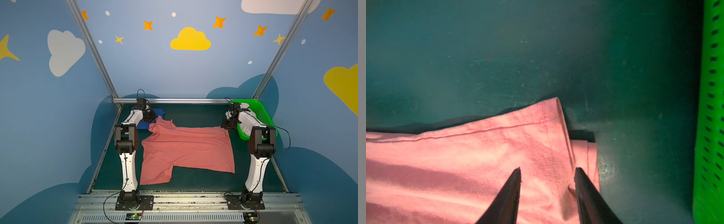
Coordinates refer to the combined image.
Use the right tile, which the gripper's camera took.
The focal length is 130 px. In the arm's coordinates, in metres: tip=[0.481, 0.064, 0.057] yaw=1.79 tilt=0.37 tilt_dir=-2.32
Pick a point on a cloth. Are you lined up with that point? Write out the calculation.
Cloth: pixel (463, 165)
Spot straight below the gripper: (549, 155)
Offset right in the picture ~ -0.107 m
Offset up in the picture ~ -0.025 m
Picture right, in the arm's axes = (cos(yaw), sin(yaw)) = (cos(1.79), sin(1.79)) = (-0.217, 0.976)
Picture up, in the arm's axes = (-sin(yaw), cos(yaw)) = (-0.976, -0.217)
Move = offset right * picture right + offset up * picture up = -0.107 * (-0.217, 0.976) + (-0.025) * (-0.976, -0.217) = (0.048, -0.099) m
New position = tip + move = (0.481, 0.064) + (0.048, -0.099) = (0.529, -0.035) m
Length of the move = sqrt(0.048**2 + (-0.099)**2) = 0.110 m
Lined up (within 0.02 m)? 0.110 >= 0.02, so no
